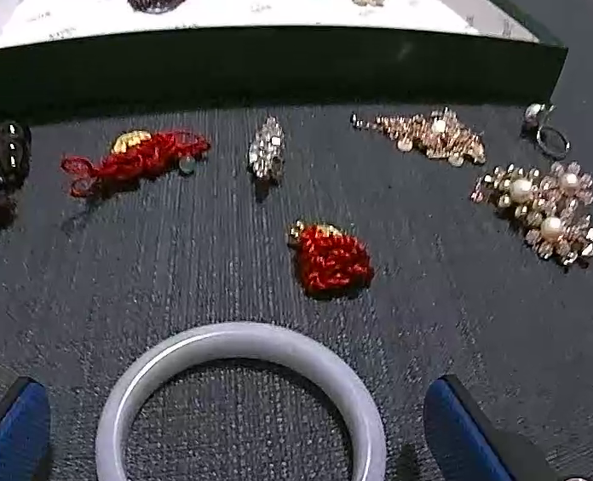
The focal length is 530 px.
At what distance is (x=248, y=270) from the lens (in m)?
0.164

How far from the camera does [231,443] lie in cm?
12.3

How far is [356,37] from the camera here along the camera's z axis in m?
0.228

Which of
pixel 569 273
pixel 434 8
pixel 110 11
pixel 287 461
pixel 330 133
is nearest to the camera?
pixel 287 461

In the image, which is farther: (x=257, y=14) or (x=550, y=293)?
(x=257, y=14)

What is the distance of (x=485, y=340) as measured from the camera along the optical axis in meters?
0.154

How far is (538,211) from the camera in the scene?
188 millimetres

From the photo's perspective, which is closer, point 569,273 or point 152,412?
point 152,412

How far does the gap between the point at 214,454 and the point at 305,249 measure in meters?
0.068

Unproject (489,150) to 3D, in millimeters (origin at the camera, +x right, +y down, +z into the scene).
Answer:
(90, -42, 231)

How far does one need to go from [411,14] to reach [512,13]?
76 mm

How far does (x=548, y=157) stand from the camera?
0.235 metres

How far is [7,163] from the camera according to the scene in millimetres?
176

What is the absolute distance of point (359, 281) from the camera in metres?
0.166

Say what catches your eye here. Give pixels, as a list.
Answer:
- bangle (241, 454)

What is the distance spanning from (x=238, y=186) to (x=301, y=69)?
7.6cm

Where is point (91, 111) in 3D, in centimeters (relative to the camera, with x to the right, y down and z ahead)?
(-9.1, -5.9, 21.9)

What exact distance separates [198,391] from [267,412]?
0.019 metres
